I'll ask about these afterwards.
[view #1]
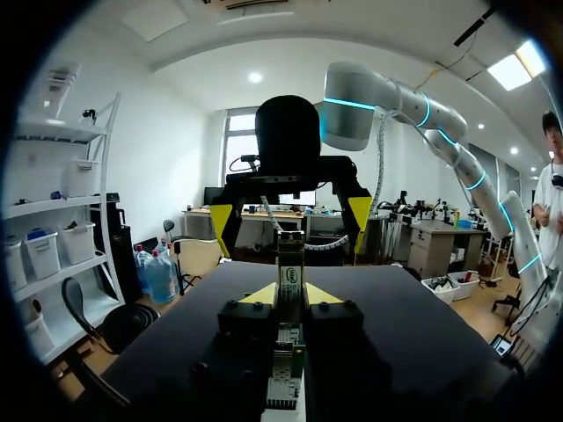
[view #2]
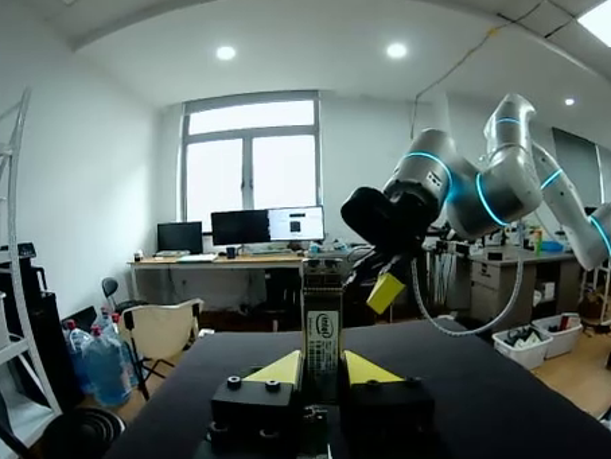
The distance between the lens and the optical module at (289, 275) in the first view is 0.12 m.
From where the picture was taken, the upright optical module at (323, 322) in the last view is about 0.12 m away.
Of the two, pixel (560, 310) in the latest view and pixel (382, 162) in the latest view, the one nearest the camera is pixel (560, 310) in the latest view.
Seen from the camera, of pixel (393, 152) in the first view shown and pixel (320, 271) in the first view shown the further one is pixel (393, 152) in the first view shown.
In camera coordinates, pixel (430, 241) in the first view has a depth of 1.44 m.
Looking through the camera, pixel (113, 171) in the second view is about 2.30 m away.
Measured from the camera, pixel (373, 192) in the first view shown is 2.88 m away.
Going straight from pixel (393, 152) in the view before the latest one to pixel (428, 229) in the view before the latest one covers 1.75 m.
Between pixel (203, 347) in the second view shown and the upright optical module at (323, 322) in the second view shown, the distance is 0.59 m.
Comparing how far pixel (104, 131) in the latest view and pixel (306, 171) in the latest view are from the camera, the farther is pixel (306, 171) in the latest view.
